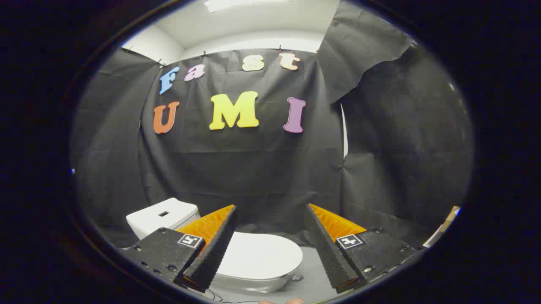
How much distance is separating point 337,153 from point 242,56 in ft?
4.178

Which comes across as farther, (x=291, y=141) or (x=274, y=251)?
(x=291, y=141)

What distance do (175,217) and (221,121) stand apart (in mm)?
828

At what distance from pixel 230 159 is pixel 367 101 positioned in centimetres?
103.1

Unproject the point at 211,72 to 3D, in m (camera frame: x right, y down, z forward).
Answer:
(-0.572, -0.844, 0.912)

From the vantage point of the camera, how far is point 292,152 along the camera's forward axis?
102.5 cm

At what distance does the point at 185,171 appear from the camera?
1011 millimetres

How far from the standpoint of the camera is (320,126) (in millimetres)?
929

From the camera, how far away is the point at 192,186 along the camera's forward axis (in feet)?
3.379

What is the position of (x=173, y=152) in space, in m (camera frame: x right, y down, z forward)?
(-0.908, -0.019, 0.984)

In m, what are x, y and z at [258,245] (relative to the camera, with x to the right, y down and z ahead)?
(-0.072, 0.489, 0.490)

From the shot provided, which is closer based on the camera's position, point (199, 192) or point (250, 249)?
point (250, 249)

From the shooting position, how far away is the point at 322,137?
0.936 metres

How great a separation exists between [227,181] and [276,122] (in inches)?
25.97

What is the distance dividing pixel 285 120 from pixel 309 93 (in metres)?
0.321

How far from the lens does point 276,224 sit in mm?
1079

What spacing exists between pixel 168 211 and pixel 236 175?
64.0 centimetres

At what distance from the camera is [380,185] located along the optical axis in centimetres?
54.7

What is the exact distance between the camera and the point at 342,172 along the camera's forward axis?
87.8 cm

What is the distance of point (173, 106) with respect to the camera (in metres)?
0.932

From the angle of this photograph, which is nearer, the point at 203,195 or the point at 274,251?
the point at 274,251
